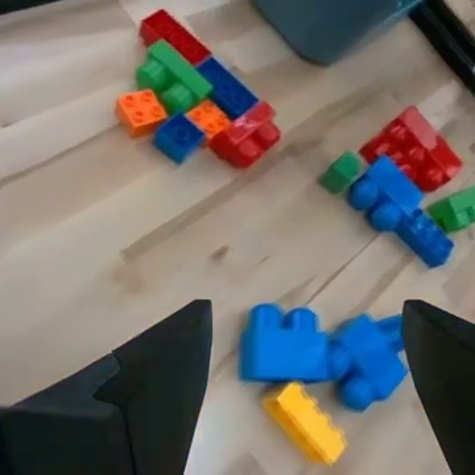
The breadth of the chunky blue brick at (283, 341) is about 70 millimeters.
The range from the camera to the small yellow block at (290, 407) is 315 millimeters.
